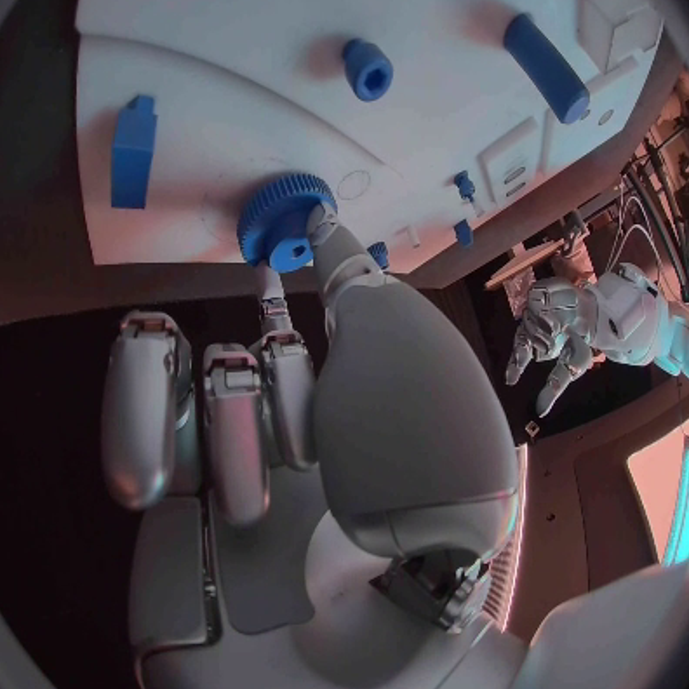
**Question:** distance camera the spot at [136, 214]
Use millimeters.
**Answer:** 78 mm

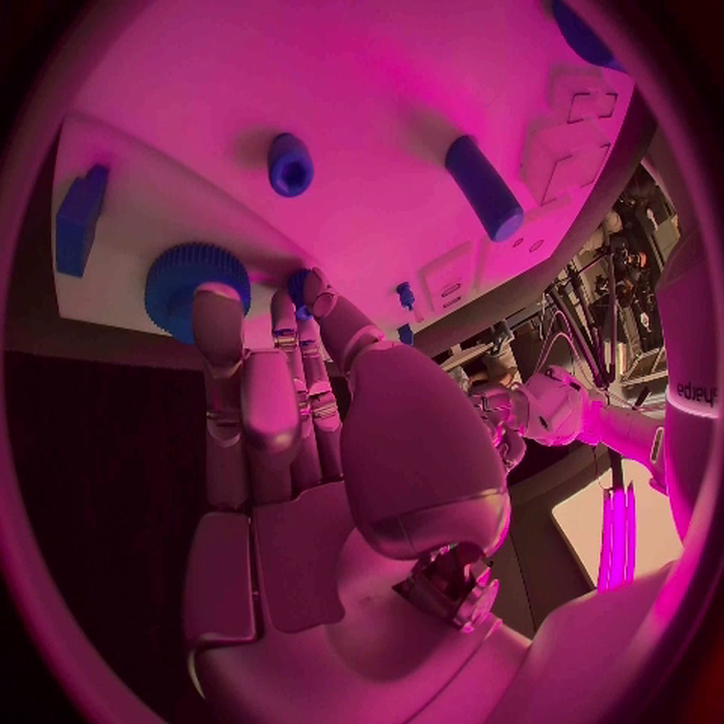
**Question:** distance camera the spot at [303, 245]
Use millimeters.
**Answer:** 101 mm

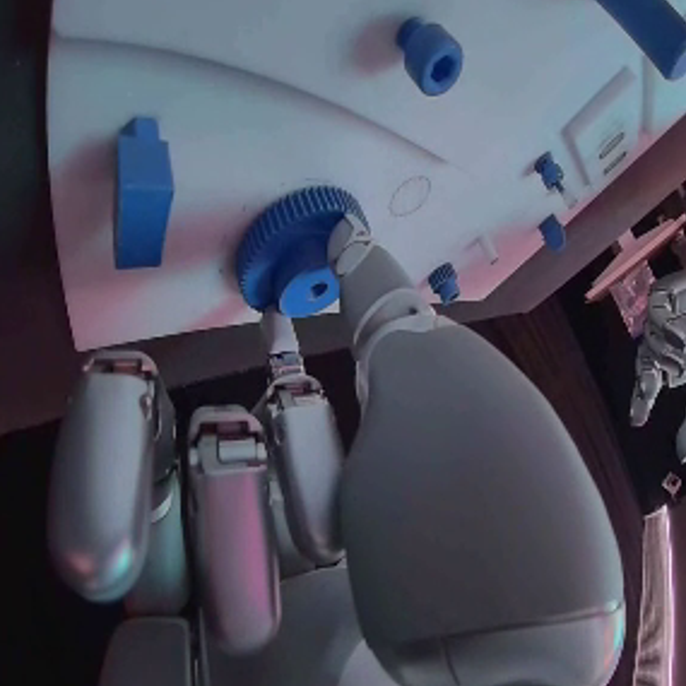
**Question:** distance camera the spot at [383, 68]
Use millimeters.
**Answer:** 80 mm

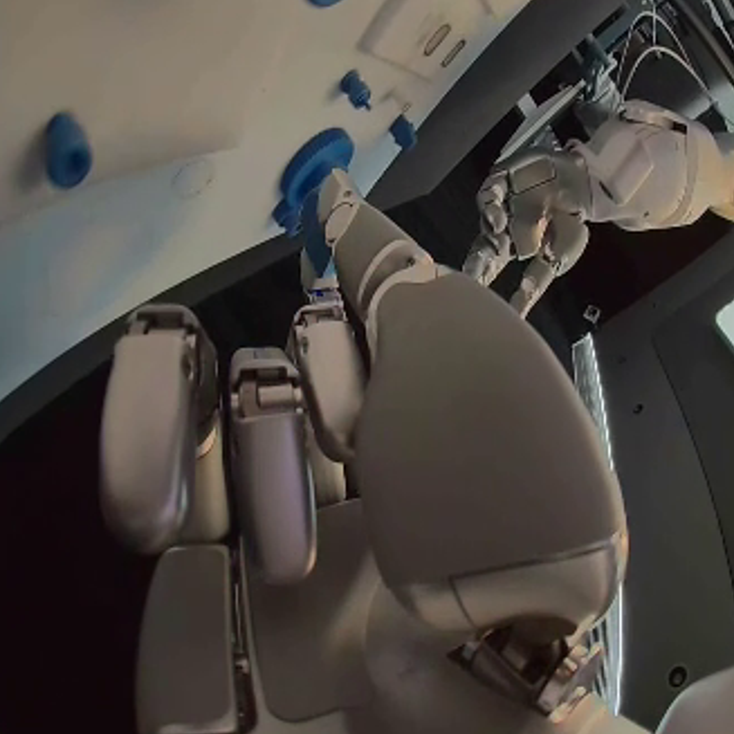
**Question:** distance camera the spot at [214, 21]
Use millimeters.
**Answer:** 64 mm

